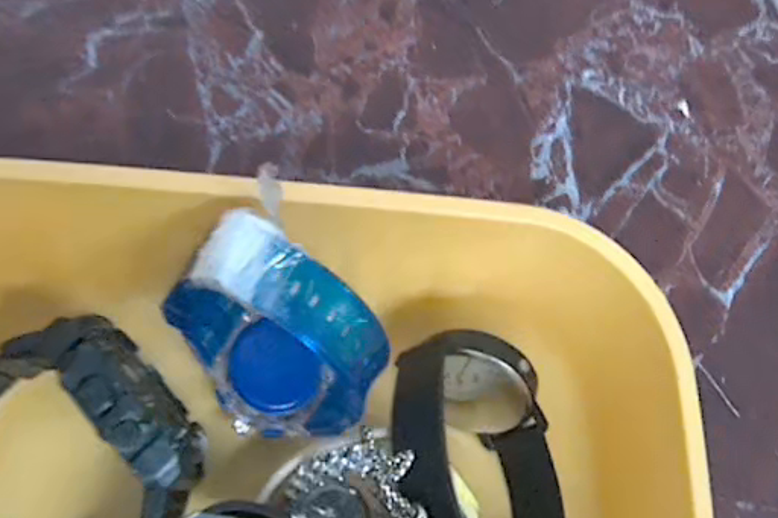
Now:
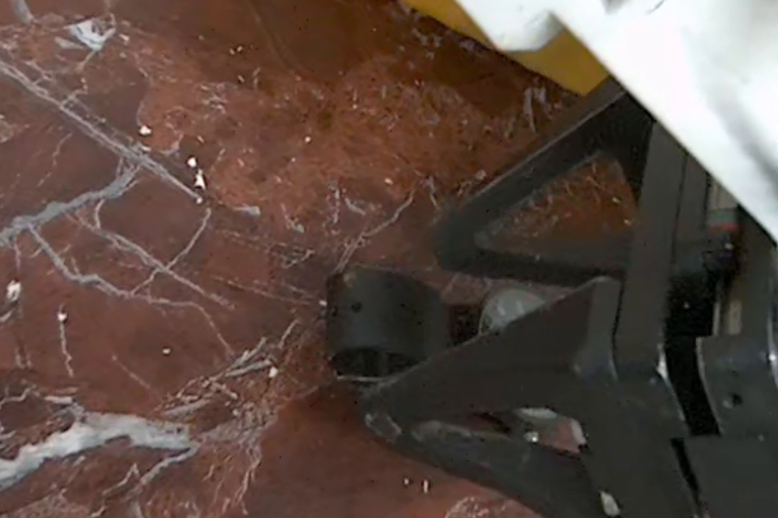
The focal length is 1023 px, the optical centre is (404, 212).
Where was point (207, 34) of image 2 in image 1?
out of view
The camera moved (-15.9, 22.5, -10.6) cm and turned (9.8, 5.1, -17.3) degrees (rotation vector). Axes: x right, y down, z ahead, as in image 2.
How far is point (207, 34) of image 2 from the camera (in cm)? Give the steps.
Same point in image 1: out of view, so can't triangulate
Estimated depth: about 31.3 cm
